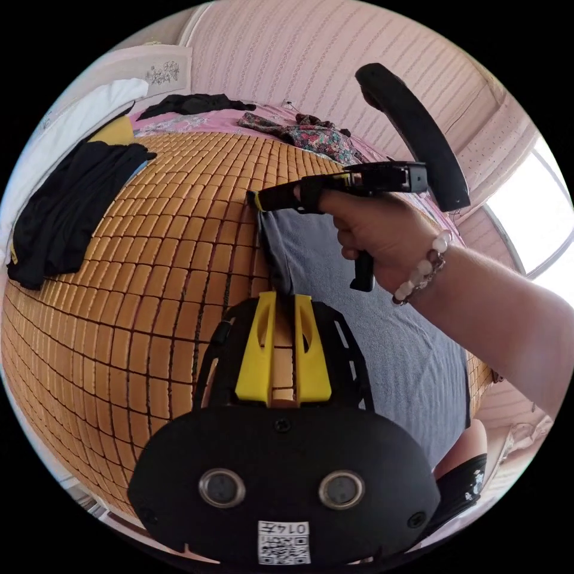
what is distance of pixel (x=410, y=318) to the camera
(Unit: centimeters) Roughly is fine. Maybe 28 cm.
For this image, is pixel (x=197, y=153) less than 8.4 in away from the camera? No
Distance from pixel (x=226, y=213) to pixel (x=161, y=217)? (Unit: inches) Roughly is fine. The distance is about 4 in.
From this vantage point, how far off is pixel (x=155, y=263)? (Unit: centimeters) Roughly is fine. The camera is 18 cm from pixel (x=155, y=263).
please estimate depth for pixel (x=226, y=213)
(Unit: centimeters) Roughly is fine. Estimated at 25 cm.
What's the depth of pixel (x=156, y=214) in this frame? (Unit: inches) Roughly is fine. About 8 in.
